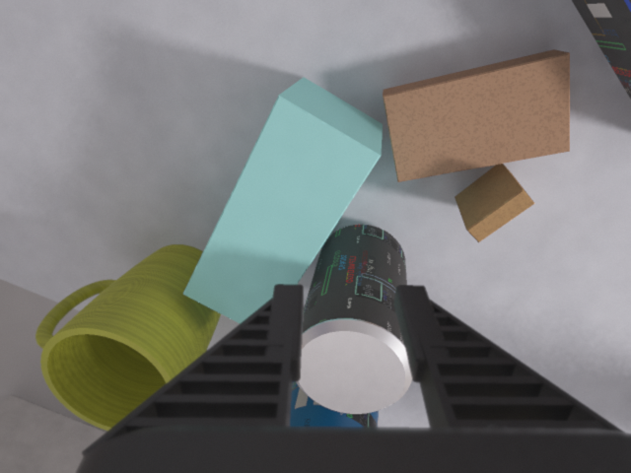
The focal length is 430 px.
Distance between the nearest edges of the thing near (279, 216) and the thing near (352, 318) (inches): 0.4 inches
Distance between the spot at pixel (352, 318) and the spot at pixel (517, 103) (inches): 6.0 inches
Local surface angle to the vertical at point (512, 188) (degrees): 0°
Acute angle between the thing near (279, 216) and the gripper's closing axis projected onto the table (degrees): 62°
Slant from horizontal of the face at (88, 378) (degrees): 89°
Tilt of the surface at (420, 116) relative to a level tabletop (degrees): 0°
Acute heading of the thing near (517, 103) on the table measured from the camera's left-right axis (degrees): 14°
